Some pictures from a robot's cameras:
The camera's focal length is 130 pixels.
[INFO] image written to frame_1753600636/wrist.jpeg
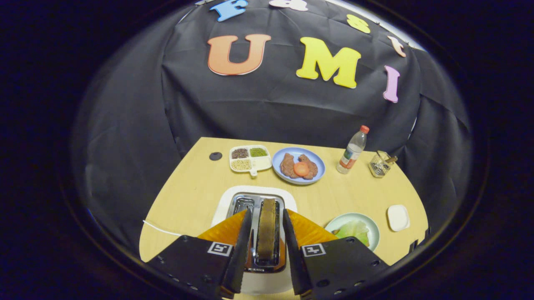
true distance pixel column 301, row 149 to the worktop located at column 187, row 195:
48.3 centimetres.
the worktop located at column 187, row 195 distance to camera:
32.4 centimetres.
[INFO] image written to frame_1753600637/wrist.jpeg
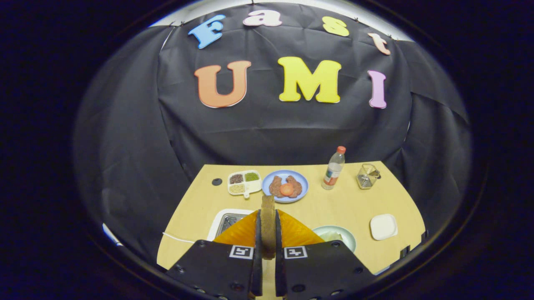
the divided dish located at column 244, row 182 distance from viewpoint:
58.7 centimetres.
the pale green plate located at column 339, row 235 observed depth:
31.1 centimetres.
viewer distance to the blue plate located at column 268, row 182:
59.4 centimetres.
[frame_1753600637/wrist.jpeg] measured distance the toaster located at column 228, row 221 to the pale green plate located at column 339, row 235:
35.2 centimetres.
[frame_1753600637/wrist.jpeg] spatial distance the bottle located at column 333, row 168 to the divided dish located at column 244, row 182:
39.2 centimetres.
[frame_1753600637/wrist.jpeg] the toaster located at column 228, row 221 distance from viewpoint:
27.3 centimetres.
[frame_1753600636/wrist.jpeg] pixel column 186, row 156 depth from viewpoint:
48.9 centimetres.
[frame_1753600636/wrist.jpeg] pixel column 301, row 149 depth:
57.2 centimetres.
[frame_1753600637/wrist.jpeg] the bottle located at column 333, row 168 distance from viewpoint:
49.8 centimetres.
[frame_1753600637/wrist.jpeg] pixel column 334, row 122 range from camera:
73.3 centimetres.
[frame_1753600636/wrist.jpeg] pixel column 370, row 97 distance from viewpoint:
58.3 centimetres.
